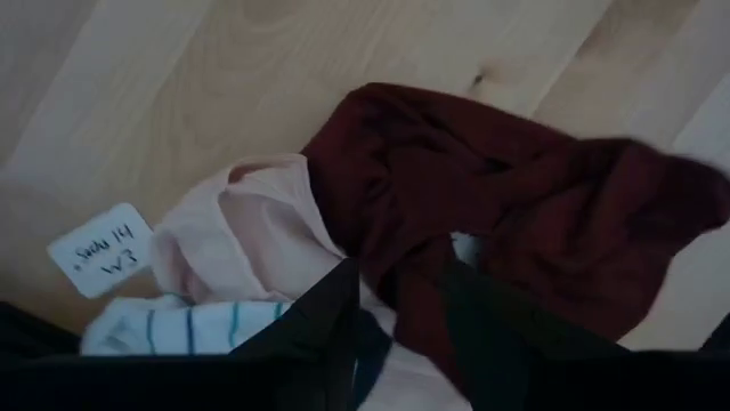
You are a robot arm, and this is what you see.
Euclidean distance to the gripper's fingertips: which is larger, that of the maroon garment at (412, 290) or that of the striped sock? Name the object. the striped sock
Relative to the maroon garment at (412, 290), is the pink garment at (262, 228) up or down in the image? up
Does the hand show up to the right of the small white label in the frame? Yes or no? yes
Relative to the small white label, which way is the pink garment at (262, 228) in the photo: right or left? right
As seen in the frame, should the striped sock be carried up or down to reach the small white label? up
